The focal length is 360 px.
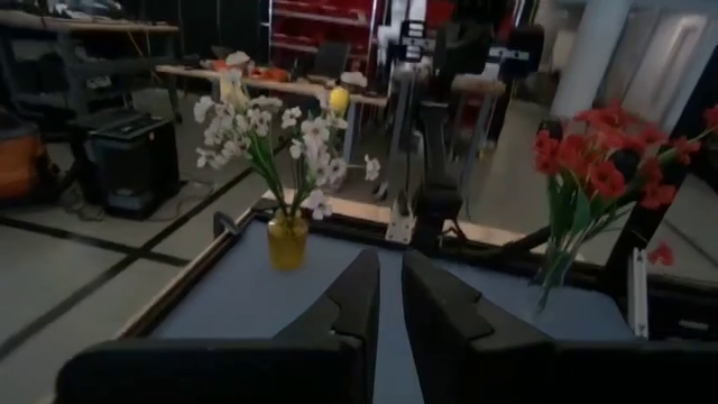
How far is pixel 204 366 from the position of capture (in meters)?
0.035

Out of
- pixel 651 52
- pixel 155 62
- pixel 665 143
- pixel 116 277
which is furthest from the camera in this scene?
pixel 651 52

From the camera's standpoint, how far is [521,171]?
3.934m

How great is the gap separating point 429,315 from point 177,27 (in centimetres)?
437.8

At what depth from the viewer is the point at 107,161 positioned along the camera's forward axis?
211.6cm

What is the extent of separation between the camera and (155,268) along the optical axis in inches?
73.15

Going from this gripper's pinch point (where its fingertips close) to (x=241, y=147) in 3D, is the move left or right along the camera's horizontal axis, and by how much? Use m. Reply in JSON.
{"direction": "left", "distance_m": 0.183}

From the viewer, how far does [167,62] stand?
3007mm

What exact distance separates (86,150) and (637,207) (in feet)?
8.568

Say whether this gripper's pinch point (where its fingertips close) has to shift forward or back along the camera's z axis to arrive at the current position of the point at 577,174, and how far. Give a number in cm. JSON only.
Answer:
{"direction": "forward", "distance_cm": 33.9}

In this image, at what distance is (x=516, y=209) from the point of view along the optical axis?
304.8cm

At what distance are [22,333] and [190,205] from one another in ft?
3.861

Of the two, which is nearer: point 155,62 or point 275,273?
point 275,273

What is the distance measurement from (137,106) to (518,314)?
4.163m

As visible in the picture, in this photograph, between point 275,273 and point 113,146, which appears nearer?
point 275,273

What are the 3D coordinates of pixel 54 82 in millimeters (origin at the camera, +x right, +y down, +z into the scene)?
(-2600, -1041, 3043)

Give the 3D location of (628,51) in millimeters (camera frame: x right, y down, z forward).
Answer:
(3609, -2083, 4849)

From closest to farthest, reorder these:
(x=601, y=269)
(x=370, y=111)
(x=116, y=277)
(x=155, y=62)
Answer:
1. (x=601, y=269)
2. (x=116, y=277)
3. (x=155, y=62)
4. (x=370, y=111)

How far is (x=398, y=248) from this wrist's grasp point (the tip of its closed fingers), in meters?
0.642

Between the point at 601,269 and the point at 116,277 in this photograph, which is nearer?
the point at 601,269

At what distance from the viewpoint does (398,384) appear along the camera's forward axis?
1.524 ft

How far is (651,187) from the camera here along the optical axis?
41.3 centimetres

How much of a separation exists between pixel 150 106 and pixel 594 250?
4259 millimetres

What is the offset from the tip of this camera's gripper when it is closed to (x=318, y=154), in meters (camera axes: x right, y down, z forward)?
(-0.067, -0.086, 0.364)

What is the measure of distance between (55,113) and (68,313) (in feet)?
6.979

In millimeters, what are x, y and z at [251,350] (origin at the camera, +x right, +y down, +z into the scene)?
(-11, 14, 35)

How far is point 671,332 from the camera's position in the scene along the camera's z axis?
27.21 inches
